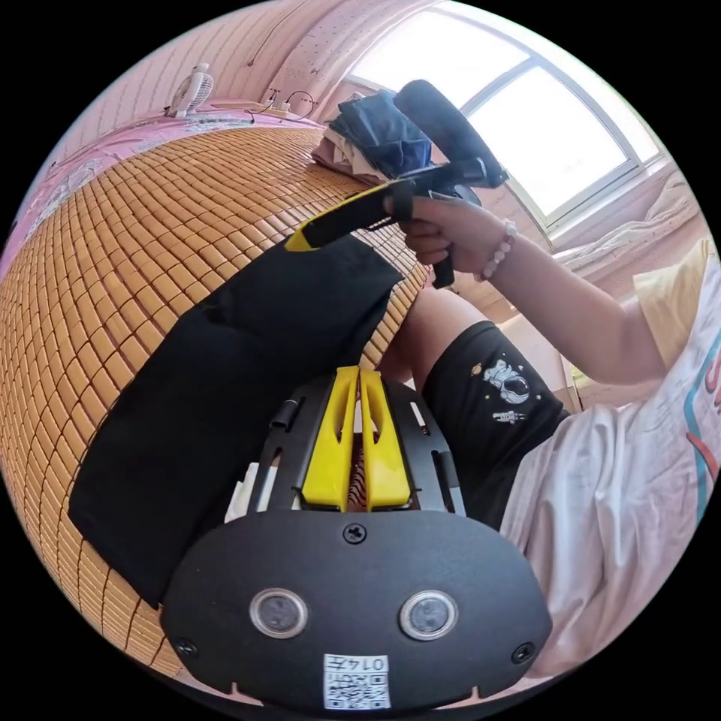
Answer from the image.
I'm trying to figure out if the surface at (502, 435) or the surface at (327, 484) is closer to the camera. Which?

the surface at (327, 484)

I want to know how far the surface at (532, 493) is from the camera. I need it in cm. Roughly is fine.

14 cm

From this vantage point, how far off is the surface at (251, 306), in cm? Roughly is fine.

20 cm

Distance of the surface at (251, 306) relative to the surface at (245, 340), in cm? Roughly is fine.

4 cm

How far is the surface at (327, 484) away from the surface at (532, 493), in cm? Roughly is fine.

21 cm

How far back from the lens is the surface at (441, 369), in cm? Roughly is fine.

30 cm

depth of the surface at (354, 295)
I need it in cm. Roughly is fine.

26 cm

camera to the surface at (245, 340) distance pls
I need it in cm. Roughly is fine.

18 cm

